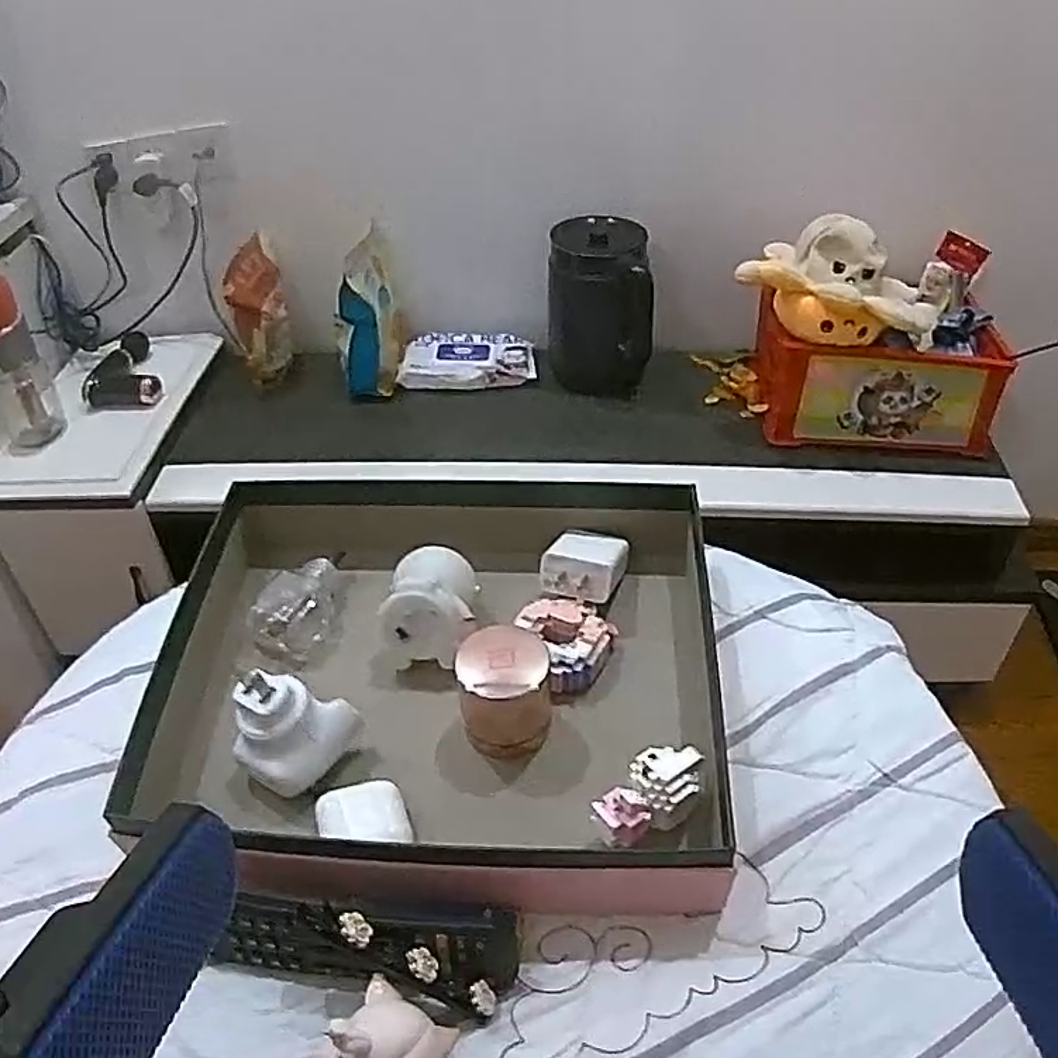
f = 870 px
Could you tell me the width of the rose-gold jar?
4.0 cm
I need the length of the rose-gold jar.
6.6 cm
